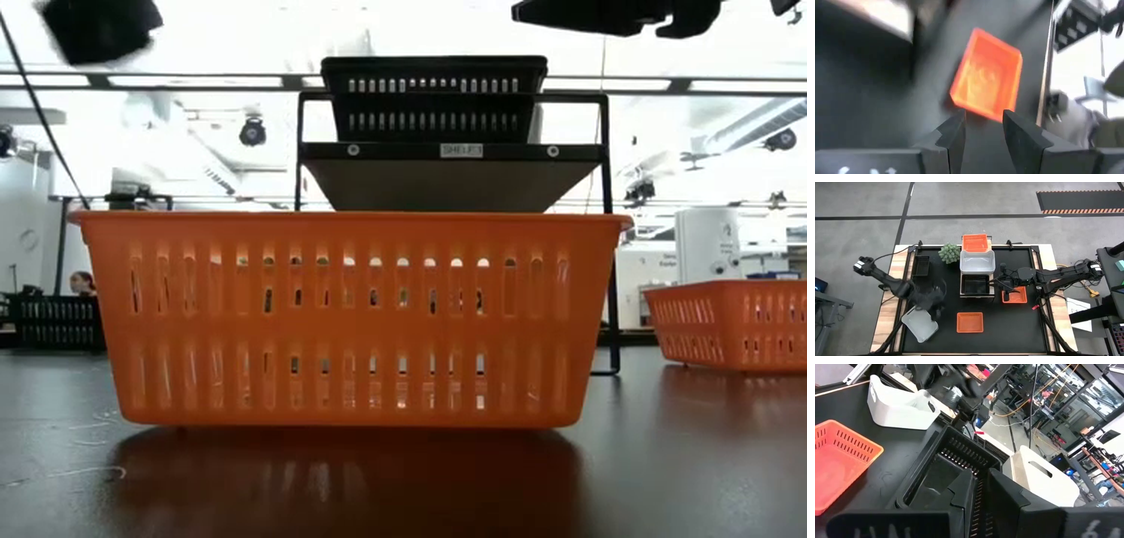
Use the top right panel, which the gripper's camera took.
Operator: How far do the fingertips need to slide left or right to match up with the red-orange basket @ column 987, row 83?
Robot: Approximately 0.025 metres to the right.
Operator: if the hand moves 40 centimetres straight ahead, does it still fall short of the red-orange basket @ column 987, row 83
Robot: No
